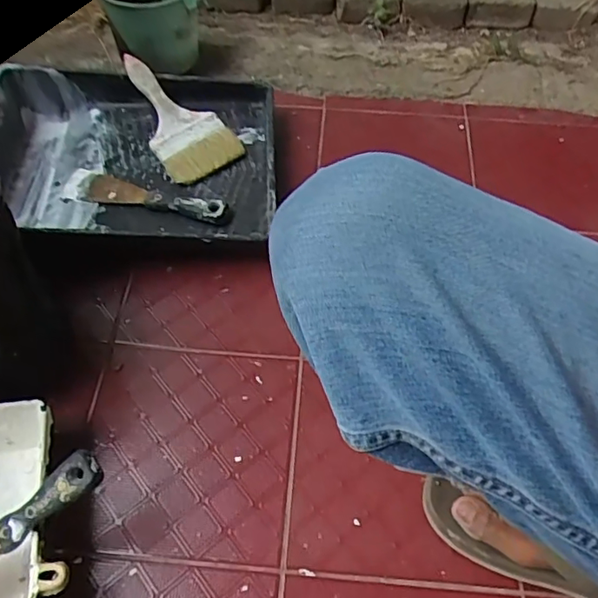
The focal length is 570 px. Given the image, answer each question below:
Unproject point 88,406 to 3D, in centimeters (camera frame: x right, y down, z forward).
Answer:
(-20.6, 10.5, 55.4)

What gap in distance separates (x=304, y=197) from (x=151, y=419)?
1.190 feet

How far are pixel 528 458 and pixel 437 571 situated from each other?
0.896 ft

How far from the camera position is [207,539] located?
0.49m

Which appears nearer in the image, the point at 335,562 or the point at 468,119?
the point at 335,562

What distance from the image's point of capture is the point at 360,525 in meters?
0.50

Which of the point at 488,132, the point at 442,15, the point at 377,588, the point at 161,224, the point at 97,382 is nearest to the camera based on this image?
the point at 377,588

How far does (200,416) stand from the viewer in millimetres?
556

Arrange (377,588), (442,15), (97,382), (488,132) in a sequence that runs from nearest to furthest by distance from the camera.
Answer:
(377,588)
(97,382)
(488,132)
(442,15)

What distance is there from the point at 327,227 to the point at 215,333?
386 millimetres

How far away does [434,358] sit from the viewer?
0.24m

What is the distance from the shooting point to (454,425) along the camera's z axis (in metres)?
0.26

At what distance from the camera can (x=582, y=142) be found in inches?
30.86

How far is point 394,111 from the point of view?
81.6 centimetres

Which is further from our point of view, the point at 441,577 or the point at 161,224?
the point at 161,224

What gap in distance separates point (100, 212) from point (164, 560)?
1.275 feet

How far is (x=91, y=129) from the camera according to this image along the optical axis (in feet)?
2.43

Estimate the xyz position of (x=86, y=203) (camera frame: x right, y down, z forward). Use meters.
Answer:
(-0.249, -0.112, 0.666)

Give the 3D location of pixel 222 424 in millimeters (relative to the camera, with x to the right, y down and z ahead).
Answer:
(-74, 121, 549)

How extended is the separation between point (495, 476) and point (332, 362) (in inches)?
3.80

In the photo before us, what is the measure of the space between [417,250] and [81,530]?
1.367 feet

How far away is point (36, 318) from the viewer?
0.55 m

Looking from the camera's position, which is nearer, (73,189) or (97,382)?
(97,382)
